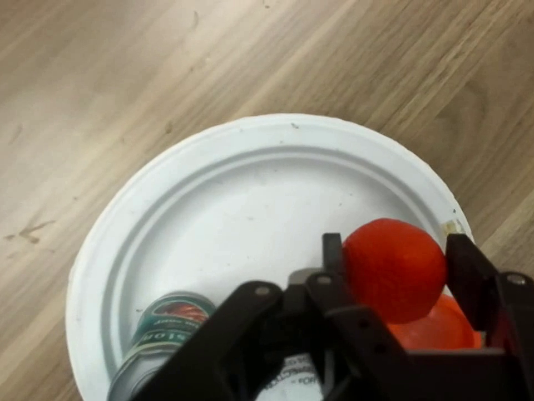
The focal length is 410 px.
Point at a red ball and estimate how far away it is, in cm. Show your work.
Pixel: (395, 260)
Edge pixels: (350, 235), (436, 301)
Apparent size = √((436 - 350)² + (301 - 235)²) = 108 px
True size ≈ 4.1 cm
Depth = focal length · true size / apparent size = 410 · 4.1 / 108 = 15.6 cm
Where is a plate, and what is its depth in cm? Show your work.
Pixel: (214, 221)
Edge pixels: (66, 304), (407, 151)
Apparent size = √((407 - 66)² + (304 - 151)²) = 374 px
True size ≈ 18.3 cm
Depth = focal length · true size / apparent size = 410 · 18.3 / 374 = 20.1 cm
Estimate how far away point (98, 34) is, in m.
0.200
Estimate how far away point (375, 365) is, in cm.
8.2
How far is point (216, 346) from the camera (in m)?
0.095
